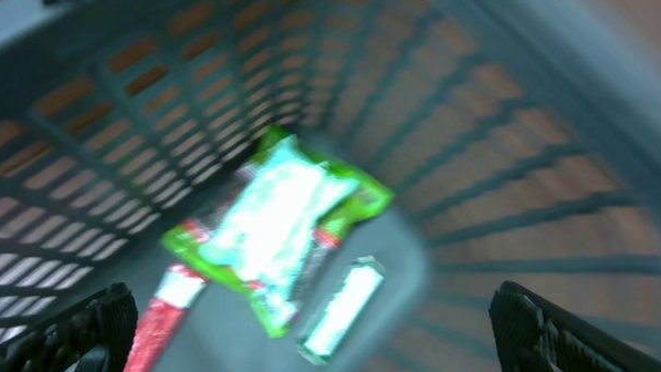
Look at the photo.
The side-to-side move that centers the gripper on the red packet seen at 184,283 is one hundred nineteen millimetres to the left.
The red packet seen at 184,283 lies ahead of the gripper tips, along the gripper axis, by one hundred seventy-six millimetres.
